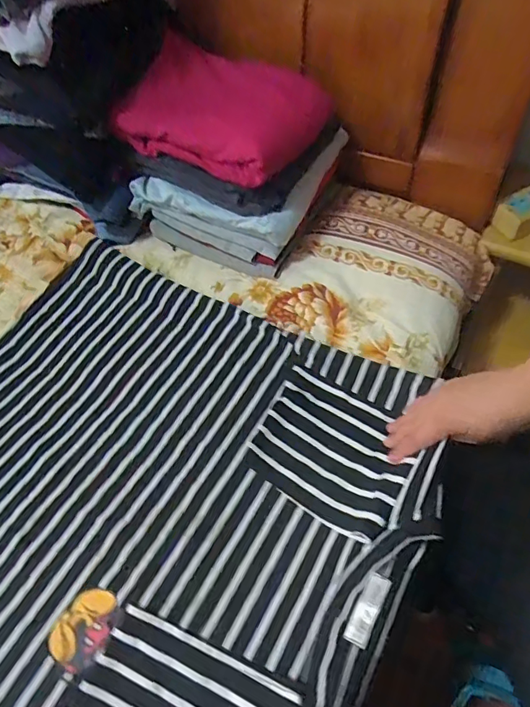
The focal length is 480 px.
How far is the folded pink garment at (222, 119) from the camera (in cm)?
61.5
